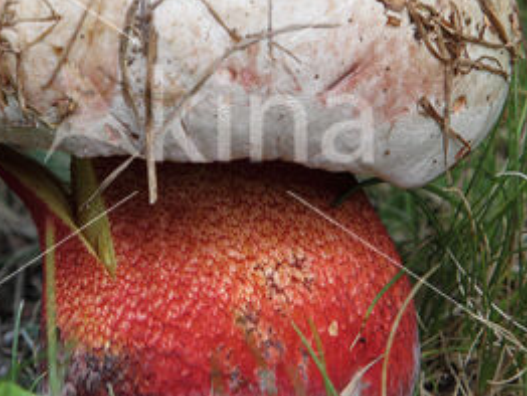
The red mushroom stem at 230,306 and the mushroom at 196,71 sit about 6cm from each other.
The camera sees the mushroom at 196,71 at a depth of 34cm.
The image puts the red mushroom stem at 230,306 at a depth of 37cm.
